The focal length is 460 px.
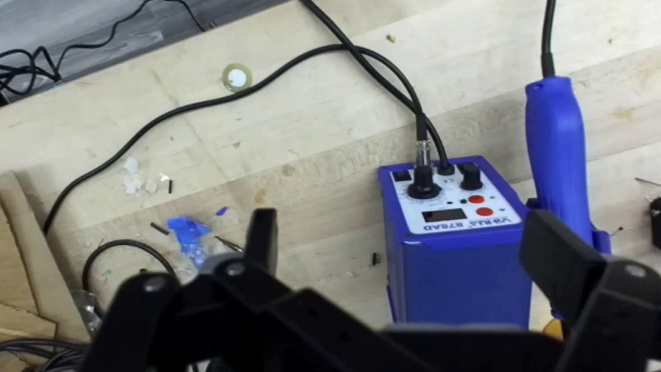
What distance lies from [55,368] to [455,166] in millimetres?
463

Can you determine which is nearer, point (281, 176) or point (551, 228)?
point (551, 228)

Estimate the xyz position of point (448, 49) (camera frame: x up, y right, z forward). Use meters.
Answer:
(0.120, 0.104, 0.404)

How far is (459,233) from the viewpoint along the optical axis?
0.323 meters

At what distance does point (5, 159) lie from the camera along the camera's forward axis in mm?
436

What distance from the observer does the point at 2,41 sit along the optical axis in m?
1.329

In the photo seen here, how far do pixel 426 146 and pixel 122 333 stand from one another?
13.59 inches

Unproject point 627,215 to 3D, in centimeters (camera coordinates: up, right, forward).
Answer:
(-3.0, 30.2, 47.6)

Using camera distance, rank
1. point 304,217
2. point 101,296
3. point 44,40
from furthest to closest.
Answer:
point 44,40 → point 101,296 → point 304,217

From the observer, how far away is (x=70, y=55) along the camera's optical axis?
1.346 m

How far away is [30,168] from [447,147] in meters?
0.408

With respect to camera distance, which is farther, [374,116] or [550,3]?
[374,116]

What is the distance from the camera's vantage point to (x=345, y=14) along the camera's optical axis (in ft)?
1.278

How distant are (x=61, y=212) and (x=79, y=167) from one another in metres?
0.058

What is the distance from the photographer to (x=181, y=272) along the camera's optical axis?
1.624 ft

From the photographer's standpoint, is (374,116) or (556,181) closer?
(556,181)

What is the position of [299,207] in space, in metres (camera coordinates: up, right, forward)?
(-0.022, -0.032, 0.465)

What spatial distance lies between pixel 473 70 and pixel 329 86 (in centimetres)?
12.9

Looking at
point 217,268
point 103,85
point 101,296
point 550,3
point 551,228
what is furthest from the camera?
point 101,296

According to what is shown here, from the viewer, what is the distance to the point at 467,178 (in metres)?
0.381

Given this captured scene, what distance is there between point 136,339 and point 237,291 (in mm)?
25

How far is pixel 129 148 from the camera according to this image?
423 mm

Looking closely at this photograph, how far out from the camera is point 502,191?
0.373 m
